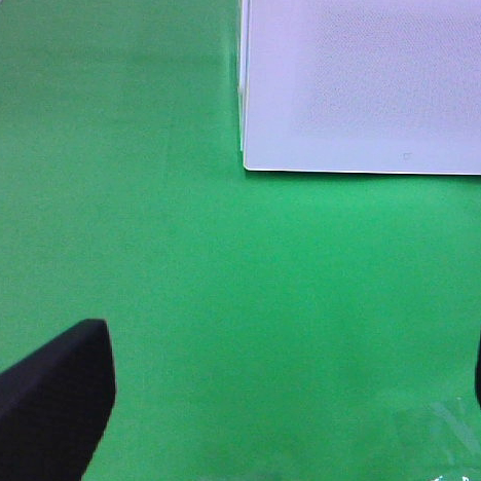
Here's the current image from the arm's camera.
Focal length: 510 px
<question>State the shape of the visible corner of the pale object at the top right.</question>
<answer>It is a nearly square, right-angled corner.</answer>
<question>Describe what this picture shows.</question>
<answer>A pale, flat-sided object with a finely textured panel sits at the top right of a plain green surface, with dark gripper fingers at the lower left and right edges.</answer>
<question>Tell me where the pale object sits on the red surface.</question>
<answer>The surface is green, not red, and the pale object is at its top right.</answer>
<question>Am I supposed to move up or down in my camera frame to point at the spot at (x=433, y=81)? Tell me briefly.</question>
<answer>Up in the wrist-cam view.</answer>
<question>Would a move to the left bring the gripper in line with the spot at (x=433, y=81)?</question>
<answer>no</answer>
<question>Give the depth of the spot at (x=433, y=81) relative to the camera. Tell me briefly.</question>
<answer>It's 476 mm away.</answer>
